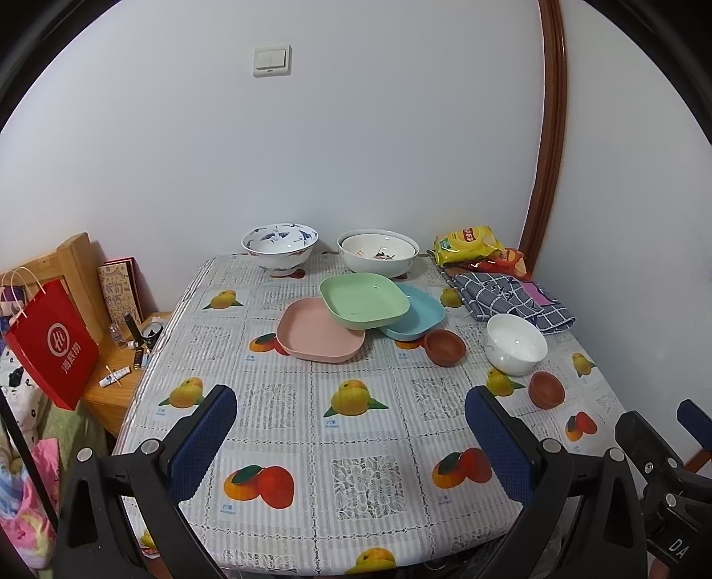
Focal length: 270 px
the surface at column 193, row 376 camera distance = 36.6 centimeters
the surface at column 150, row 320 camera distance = 70.5 centimeters
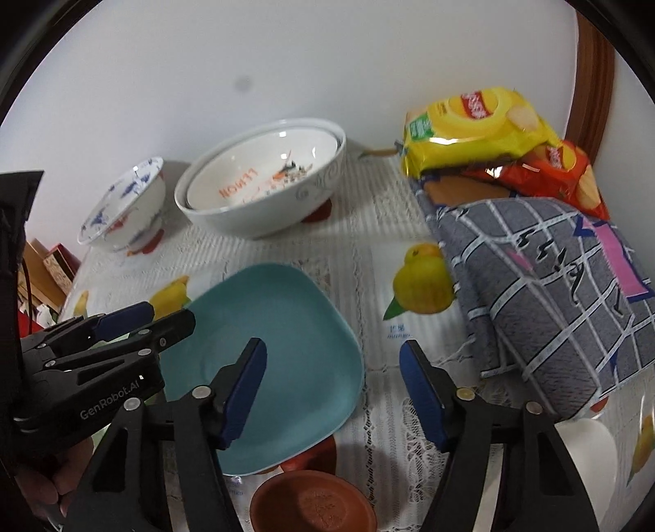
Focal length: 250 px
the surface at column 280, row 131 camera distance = 29.0 centimeters
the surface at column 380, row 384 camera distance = 15.7 centimeters
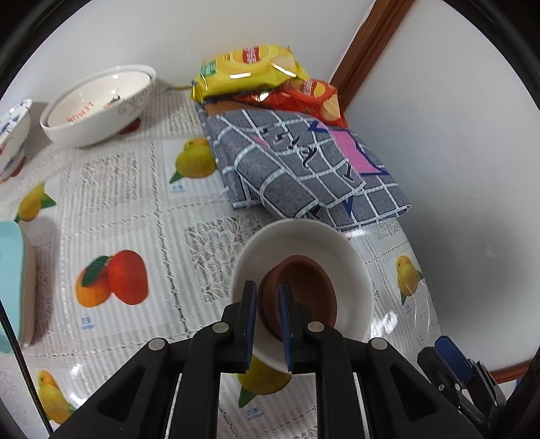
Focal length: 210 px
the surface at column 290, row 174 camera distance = 18.0 centimeters
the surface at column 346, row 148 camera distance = 27.9 centimeters
